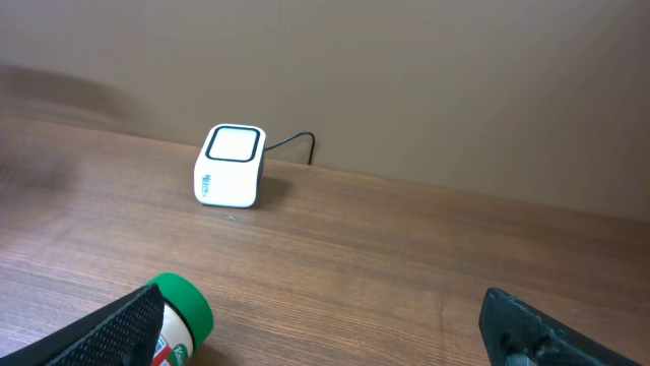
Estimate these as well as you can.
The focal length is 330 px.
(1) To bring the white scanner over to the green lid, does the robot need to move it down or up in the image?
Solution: Down.
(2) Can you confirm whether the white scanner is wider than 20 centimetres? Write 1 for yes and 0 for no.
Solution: 0
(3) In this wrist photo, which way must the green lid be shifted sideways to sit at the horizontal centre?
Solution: Right.
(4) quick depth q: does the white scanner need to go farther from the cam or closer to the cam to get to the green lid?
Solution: Closer.
